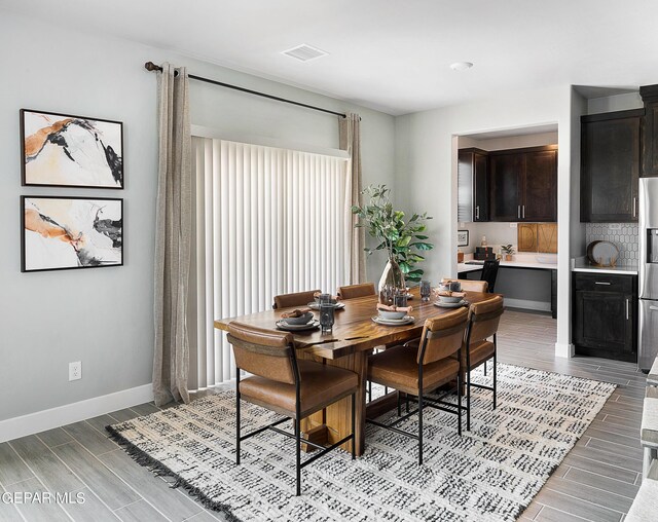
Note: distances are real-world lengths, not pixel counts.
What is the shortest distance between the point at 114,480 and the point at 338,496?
48.5 inches

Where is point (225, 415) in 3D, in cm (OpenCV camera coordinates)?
(-75, 112, 360)

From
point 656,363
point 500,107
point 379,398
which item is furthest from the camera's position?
point 500,107

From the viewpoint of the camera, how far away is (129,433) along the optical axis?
3.30m

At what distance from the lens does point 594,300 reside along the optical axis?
203 inches

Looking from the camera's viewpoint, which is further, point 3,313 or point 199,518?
point 3,313

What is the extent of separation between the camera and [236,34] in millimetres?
3611

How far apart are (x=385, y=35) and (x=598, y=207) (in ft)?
10.6

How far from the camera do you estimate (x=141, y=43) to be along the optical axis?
3762 mm

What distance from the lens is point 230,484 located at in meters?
2.63

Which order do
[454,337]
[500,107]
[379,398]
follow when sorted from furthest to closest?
[500,107] → [379,398] → [454,337]

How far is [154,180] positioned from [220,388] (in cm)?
182

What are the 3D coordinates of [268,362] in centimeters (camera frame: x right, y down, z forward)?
(-31, 52, 253)

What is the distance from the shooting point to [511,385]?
4.25 m

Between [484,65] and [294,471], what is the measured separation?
366cm

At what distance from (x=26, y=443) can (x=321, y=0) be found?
3.35 metres

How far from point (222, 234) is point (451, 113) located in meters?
3.27

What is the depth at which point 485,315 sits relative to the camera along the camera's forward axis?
333 cm

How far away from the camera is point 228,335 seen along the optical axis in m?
2.75

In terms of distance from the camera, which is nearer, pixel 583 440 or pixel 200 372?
pixel 583 440

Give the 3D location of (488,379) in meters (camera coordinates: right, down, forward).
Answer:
(1.42, 1.06, 4.43)

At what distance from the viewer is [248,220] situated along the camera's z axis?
4547 millimetres

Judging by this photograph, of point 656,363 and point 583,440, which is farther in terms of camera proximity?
point 583,440
